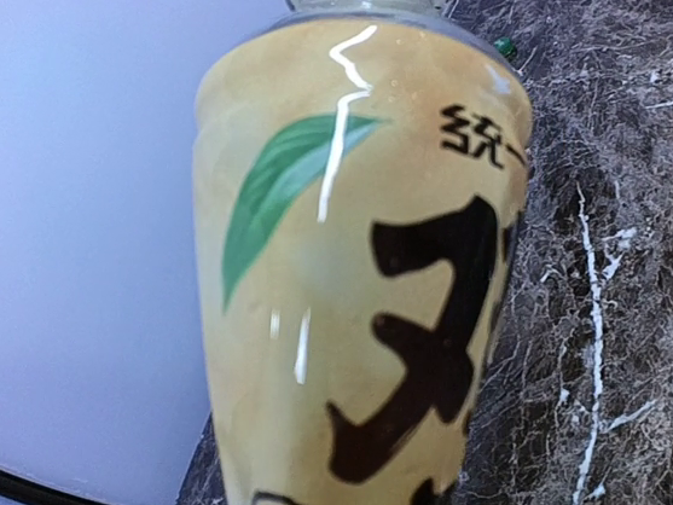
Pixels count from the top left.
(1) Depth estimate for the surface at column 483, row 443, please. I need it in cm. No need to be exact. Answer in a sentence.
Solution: The surface at column 483, row 443 has a depth from the camera of 27 cm.
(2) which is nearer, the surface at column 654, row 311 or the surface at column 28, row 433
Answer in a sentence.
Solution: In this photo, of the surface at column 654, row 311 and the surface at column 28, row 433, the one closer to the camera is the surface at column 654, row 311.
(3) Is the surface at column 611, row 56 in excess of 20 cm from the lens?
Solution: Yes
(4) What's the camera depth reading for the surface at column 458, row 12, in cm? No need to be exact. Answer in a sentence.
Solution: The scene depth at the surface at column 458, row 12 is 59 cm.
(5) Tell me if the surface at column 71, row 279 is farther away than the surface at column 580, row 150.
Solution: Yes
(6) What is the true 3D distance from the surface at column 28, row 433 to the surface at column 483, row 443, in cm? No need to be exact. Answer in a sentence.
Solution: From the surface at column 28, row 433 to the surface at column 483, row 443 it is 60 cm.
